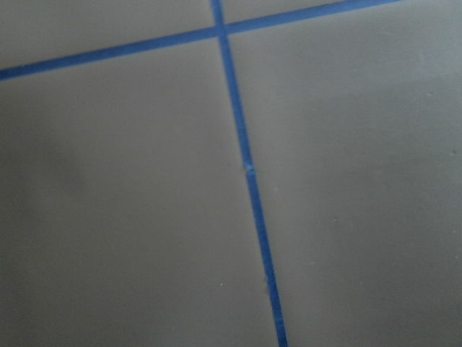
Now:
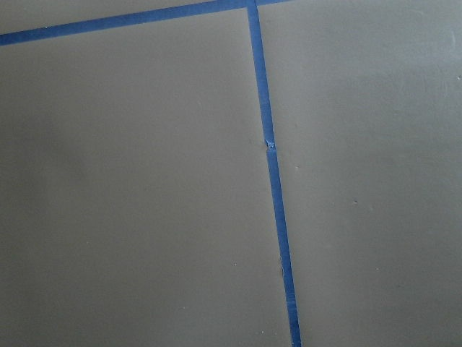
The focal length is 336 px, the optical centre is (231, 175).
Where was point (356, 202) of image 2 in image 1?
[336, 219]
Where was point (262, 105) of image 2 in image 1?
[238, 130]
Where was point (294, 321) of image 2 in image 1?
[282, 338]
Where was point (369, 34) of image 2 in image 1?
[338, 56]
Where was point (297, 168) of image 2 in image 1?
[276, 188]
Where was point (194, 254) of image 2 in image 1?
[180, 277]
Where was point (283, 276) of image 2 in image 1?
[268, 294]
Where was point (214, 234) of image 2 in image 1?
[199, 257]
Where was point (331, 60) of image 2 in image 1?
[303, 83]
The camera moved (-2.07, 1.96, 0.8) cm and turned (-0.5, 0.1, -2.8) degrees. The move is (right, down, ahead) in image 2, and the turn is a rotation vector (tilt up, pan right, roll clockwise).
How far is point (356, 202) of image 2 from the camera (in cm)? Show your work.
In image 1: (336, 219)
Lens distortion: small
With the camera's turn undone = (336, 219) rotated by (0.5, -0.1, 2.8) degrees = (333, 221)
Shift in x = 333 - 356 = -23 px
Pixels from centre = 333 - 231 = 102 px
Depth = (focal length * move right - pixels from centre * move ahead) / shift = (336 * (-2.07) - 102 * 0.8) / (-23) = (-695.52 - 81.6) / (-23) = -777.12 / (-23) = 33.8 cm
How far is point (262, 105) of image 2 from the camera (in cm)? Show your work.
In image 1: (238, 130)
Lens distortion: small
With the camera's turn undone = (238, 130) rotated by (0.5, -0.1, 2.8) degrees = (240, 127)
Shift in x = 240 - 262 = -22 px
Pixels from centre = 240 - 231 = 9 px
Depth = (focal length * move right - pixels from centre * move ahead) / shift = (336 * (-2.07) - 9 * 0.8) / (-22) = (-695.52 - 7.2) / (-22) = -702.72 / (-22) = 31.9 cm
